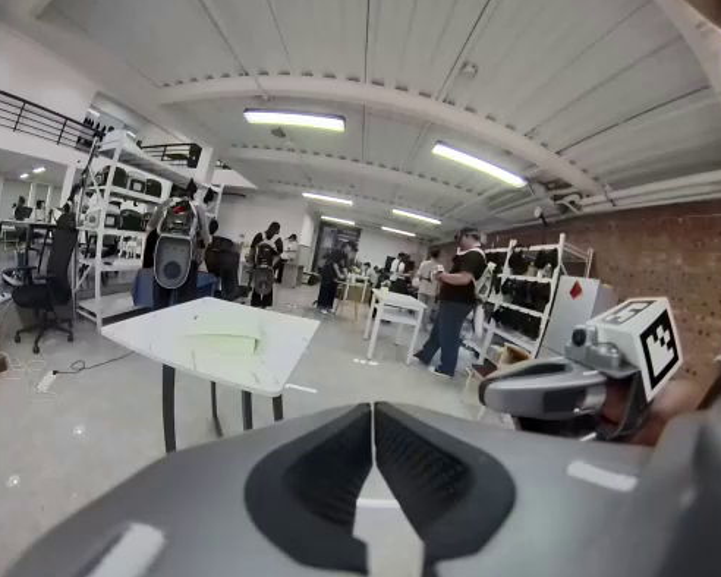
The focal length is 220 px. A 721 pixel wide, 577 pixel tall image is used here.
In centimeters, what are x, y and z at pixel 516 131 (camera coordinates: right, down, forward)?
(162.3, -167.9, 175.5)

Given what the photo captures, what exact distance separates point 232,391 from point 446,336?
2.21 metres

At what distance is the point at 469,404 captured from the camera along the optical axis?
1908mm

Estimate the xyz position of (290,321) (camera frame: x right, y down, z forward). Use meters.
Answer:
(-0.355, 0.167, 1.092)

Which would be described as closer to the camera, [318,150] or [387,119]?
[387,119]

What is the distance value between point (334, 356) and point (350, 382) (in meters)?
0.54

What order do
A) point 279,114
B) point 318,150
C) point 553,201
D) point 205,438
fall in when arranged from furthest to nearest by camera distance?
point 318,150 → point 553,201 → point 279,114 → point 205,438

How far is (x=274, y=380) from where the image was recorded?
564mm

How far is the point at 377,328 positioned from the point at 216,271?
2081mm

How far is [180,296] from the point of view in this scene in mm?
1745

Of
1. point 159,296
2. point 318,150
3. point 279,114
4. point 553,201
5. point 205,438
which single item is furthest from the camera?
point 318,150

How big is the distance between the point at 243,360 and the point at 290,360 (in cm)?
15.1

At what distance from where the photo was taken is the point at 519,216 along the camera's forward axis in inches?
130.40

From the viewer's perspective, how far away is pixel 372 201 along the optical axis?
15.805ft

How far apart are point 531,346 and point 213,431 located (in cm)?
319.1

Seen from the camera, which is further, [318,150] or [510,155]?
[318,150]

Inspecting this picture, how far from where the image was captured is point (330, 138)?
9.778 ft

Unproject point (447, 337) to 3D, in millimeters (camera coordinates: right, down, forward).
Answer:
(1013, 568, 2427)

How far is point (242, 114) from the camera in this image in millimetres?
2466

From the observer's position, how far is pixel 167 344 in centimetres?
56.1

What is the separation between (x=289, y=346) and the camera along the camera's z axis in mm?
801

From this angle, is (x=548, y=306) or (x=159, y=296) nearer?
(x=159, y=296)

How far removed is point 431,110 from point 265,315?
7.542 feet
